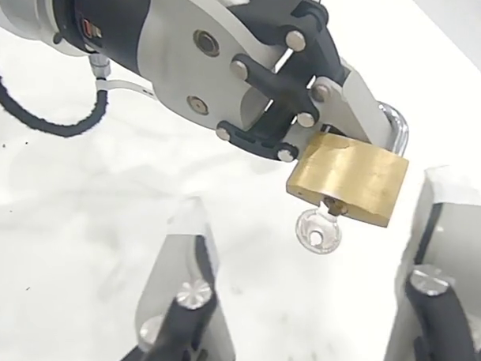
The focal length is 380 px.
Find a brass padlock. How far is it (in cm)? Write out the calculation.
Position in the image: (348, 187)
Edges: (299, 160), (398, 195)
Size in pixels = √((398 − 299)² + (195 − 160)²) = 105 px
True size ≈ 4.7 cm
Distance from the camera = focal length × true size ÷ size in pixels = 380 × 4.7 ÷ 105 = 17.0 cm
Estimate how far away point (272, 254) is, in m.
0.30
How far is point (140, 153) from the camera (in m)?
0.34
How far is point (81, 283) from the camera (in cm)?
27.5
